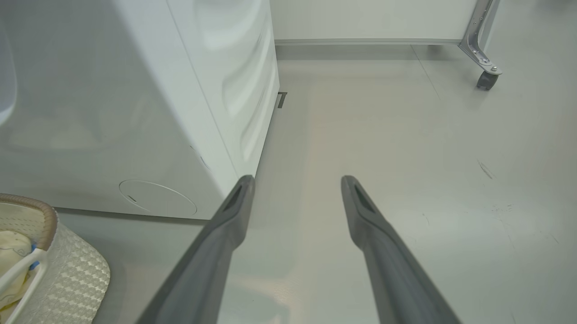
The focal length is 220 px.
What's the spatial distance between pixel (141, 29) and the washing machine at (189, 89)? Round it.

The distance is about 6 centimeters.

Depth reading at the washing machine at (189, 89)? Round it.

Somewhere near 21 centimeters.

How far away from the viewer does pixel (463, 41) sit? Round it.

Around 68 centimeters.

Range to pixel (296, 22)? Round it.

Depth: 70 centimeters.

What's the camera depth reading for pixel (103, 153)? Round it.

26 centimeters or so.

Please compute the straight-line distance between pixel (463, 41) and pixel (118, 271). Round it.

Looks like 108 centimeters.

